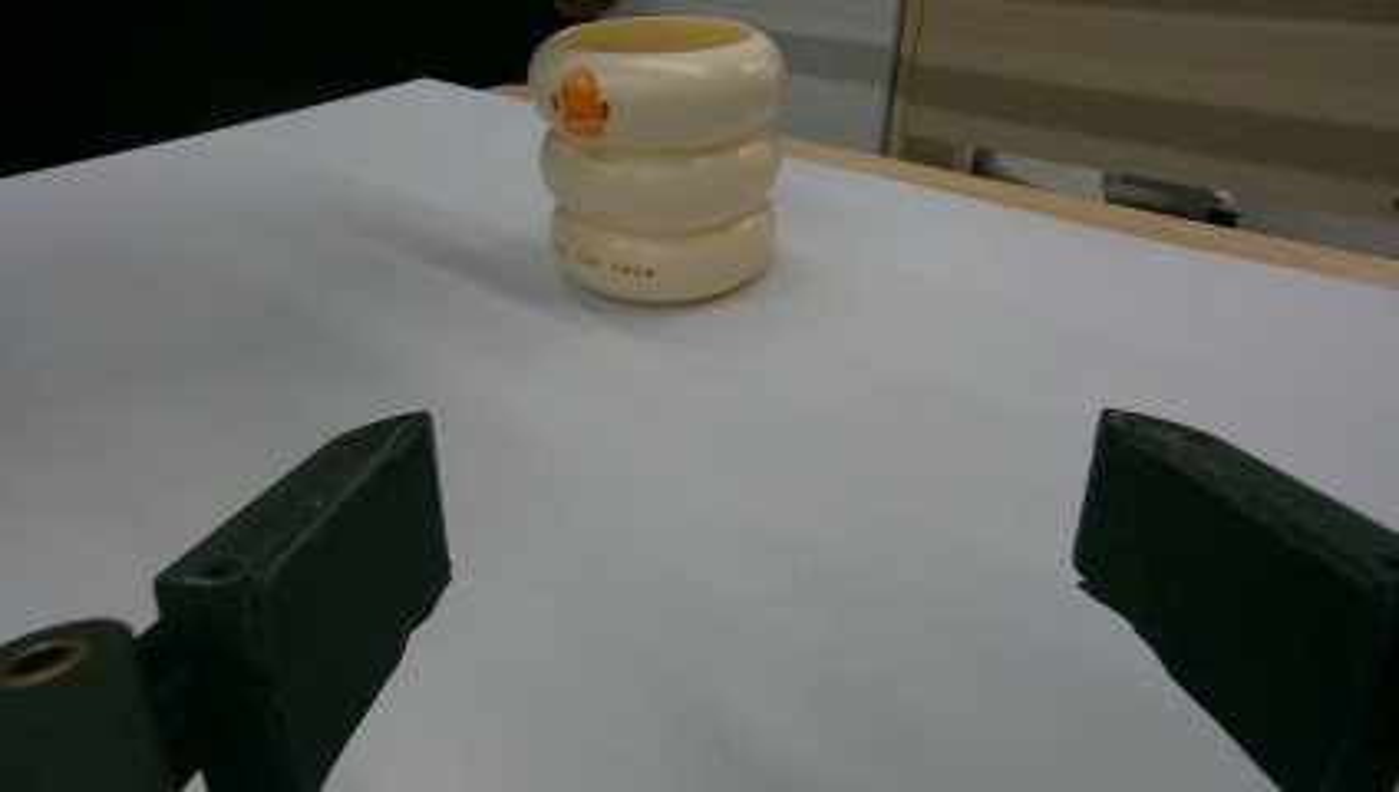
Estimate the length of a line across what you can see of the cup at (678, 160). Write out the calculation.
Physical span ≈ 9.6 cm
Edge pixels: (542, 160), (780, 160)
Span in pixels = 780 − 542 = 238 px
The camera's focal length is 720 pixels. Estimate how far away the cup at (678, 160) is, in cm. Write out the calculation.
Distance = focal length × physical span ÷ span in pixels = 720 × 9.6 ÷ 238 = 29.0 cm
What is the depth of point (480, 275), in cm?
33.3
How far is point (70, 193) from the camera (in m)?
0.419
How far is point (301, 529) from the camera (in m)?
0.065
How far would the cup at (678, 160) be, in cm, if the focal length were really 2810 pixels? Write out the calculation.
Distance = focal length × physical span ÷ span in pixels = 2810 × 9.6 ÷ 238 = 113.3 cm
